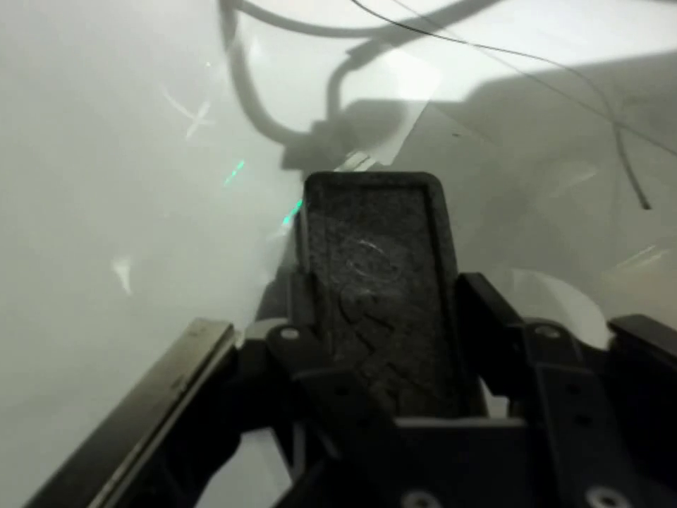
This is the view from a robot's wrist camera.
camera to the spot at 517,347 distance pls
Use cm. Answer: 13.0
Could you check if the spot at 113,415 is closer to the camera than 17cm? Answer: Yep
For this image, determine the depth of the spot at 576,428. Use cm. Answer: 8.9
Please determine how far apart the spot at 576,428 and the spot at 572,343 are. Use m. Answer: 0.041
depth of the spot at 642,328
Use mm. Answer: 131
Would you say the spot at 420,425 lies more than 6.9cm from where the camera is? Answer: Yep
